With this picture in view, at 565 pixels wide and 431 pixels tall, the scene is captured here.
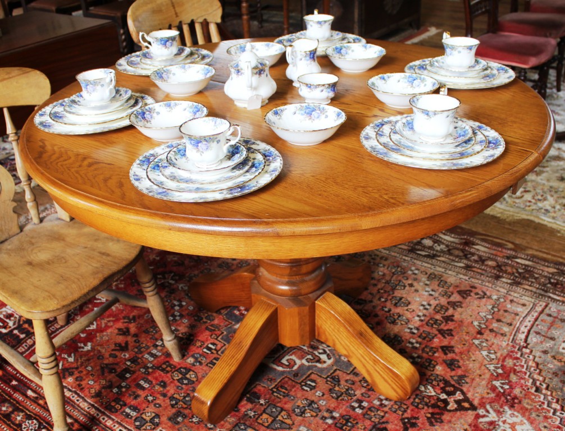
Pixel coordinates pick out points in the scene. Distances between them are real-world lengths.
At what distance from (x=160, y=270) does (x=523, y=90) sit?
1368 millimetres

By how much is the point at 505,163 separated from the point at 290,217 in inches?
18.6

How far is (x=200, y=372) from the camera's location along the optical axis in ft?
5.55

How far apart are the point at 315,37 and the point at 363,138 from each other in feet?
2.42

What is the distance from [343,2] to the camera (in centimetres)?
438

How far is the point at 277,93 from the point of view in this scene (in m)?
1.61

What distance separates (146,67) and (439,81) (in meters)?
0.88

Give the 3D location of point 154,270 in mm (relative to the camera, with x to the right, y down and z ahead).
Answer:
(-476, 206, 2160)

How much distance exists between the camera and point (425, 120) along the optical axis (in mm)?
1205

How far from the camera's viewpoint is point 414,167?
117 cm

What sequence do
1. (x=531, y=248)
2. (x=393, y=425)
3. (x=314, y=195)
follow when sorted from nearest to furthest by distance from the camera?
(x=314, y=195), (x=393, y=425), (x=531, y=248)

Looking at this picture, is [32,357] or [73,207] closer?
[73,207]

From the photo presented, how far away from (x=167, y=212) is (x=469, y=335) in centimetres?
115

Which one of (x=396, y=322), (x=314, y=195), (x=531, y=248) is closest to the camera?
(x=314, y=195)

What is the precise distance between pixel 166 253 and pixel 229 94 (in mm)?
935

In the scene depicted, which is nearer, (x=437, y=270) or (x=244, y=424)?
(x=244, y=424)

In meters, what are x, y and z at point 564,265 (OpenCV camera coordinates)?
(1.02, 0.18, 2.10)

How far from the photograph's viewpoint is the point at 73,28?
343cm

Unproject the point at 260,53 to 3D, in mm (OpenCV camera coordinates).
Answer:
(-69, -502, 1795)

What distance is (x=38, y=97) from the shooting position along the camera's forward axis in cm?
164

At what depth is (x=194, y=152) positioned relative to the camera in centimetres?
113

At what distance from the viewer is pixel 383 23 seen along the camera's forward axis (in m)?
4.68

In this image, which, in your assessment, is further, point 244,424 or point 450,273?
point 450,273
